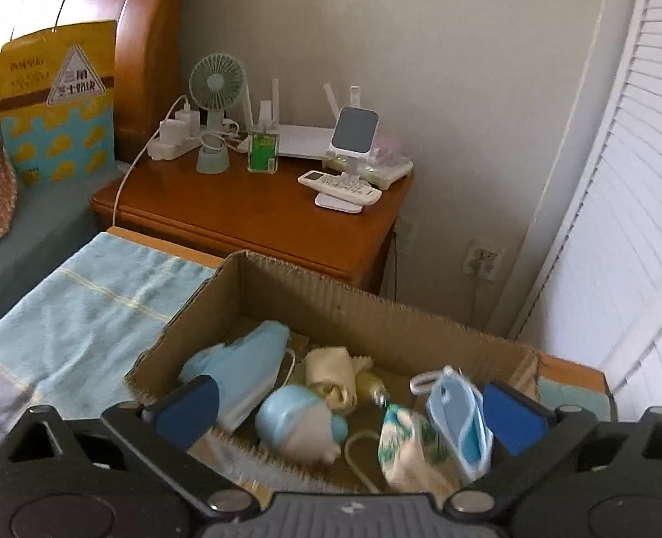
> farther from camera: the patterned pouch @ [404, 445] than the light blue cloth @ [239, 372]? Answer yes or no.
No.
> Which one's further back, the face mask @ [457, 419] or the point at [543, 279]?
The point at [543, 279].
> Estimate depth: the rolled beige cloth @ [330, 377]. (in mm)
262 mm.
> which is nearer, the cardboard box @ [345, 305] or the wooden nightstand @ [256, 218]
The cardboard box.
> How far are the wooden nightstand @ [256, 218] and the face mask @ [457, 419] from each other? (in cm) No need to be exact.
44 cm.
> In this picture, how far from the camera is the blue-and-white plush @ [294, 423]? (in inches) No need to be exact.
9 in.
